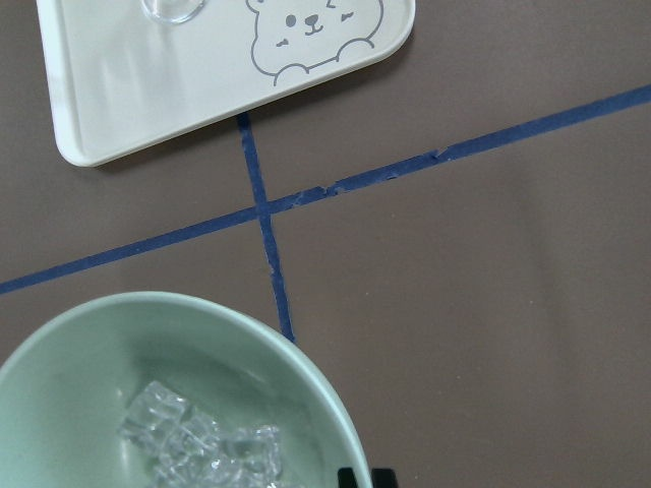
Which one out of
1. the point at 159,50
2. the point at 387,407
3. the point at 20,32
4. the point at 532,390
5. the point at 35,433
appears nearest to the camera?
the point at 35,433

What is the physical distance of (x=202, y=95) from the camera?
0.372m

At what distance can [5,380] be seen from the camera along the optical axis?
0.606ft

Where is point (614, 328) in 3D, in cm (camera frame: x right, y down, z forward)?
(17.2, 5.2, 27.9)

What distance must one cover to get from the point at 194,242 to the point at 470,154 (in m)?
0.215

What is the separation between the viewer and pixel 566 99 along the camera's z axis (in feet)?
0.969

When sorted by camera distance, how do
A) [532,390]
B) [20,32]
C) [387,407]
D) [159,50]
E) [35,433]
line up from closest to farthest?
[35,433]
[532,390]
[387,407]
[159,50]
[20,32]

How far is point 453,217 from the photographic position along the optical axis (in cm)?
31.1

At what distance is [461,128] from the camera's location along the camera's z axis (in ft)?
1.028

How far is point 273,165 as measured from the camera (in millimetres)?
353

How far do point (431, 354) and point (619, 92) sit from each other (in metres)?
0.200

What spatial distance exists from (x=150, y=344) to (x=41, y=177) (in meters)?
0.307

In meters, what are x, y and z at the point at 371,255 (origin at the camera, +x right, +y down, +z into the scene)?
(0.031, 0.009, 0.326)

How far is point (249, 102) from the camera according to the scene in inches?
13.81

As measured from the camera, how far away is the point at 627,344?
0.277 metres

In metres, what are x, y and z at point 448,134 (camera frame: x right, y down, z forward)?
(0.081, -0.072, 0.316)

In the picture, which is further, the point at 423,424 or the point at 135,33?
the point at 135,33

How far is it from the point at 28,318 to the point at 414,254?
34.2 centimetres

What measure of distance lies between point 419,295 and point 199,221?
178 mm

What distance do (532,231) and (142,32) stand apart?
345 mm

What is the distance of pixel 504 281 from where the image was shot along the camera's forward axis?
0.983 feet

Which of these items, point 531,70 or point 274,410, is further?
point 531,70

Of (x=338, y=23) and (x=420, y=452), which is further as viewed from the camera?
(x=338, y=23)
